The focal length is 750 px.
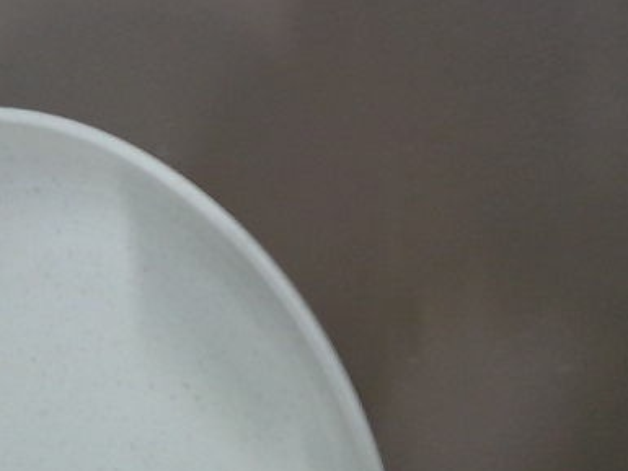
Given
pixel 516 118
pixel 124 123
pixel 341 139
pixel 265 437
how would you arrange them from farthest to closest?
pixel 124 123, pixel 341 139, pixel 516 118, pixel 265 437

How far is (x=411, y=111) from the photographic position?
217 mm

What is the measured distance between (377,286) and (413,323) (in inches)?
0.60

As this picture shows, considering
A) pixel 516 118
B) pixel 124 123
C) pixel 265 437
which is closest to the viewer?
pixel 265 437

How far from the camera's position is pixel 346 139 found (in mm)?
226

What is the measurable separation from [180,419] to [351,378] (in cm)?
6.2

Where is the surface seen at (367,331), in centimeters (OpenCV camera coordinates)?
(1.6, 2.9, 23.0)

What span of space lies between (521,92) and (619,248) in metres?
0.049

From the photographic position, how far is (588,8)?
194 mm

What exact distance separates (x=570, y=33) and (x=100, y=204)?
0.427ft

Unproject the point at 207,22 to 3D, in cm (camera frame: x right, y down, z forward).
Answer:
(-3.4, -6.9, 23.8)

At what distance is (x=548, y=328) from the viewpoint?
0.210 m

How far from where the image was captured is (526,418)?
0.215 m

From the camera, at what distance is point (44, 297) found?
0.646ft

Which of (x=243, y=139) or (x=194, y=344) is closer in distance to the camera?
(x=194, y=344)

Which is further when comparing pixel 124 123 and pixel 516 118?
pixel 124 123

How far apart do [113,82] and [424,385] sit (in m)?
0.143

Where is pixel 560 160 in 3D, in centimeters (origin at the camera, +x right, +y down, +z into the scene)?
(6.7, -2.0, 20.2)

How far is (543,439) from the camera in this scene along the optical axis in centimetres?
21.4

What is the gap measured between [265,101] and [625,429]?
0.457 feet

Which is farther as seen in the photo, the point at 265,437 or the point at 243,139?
the point at 243,139

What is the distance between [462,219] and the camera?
0.215 meters

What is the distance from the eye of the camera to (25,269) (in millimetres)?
197
